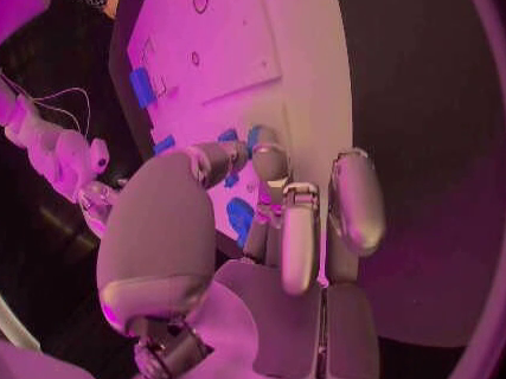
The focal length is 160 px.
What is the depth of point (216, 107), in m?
0.17
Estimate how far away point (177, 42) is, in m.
0.17
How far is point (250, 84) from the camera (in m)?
0.13
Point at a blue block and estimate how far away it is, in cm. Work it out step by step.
Location: (145, 95)
Opposite edges: (136, 68), (148, 103)
Size in the image = sqrt((148 - 136)^2 + (103 - 68)^2) = 37 px
Physical size ≈ 5.8 cm
Distance = focal length * physical size / size in the image = 160 * 5.8 / 37 = 25.1 cm
